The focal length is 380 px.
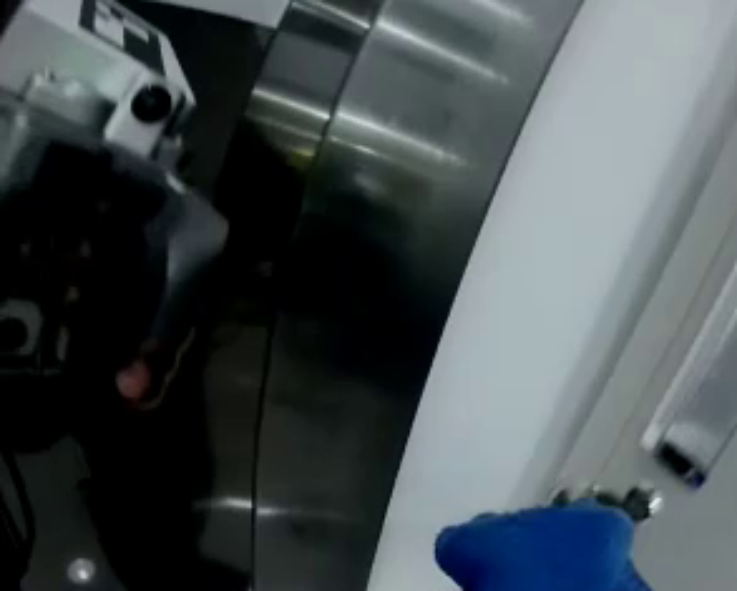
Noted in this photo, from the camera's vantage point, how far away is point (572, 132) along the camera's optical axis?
0.639 feet

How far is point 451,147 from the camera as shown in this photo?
0.545 ft

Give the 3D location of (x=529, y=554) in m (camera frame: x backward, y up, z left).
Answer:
(-0.062, -0.054, -0.030)

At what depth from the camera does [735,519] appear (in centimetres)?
7.6

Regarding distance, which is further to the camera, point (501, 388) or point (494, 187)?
point (501, 388)

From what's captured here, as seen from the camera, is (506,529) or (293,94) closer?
(506,529)

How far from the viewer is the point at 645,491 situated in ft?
0.407

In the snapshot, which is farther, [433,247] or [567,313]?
[567,313]

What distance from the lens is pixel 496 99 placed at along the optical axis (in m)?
0.161

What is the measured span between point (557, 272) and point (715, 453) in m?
0.137

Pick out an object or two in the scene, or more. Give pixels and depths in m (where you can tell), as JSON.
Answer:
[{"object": "clear label holder", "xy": [733, 368]}, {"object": "brushed steel column", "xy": [358, 152], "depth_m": 0.167}]

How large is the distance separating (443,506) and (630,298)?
0.194m

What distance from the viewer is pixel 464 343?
0.711ft

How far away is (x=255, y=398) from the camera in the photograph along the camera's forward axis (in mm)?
188

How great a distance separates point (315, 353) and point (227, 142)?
9.5 cm

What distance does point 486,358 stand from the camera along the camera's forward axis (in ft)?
0.717

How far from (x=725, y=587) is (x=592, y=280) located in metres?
0.185

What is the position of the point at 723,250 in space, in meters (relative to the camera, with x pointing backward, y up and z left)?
(-0.130, 0.034, -0.157)
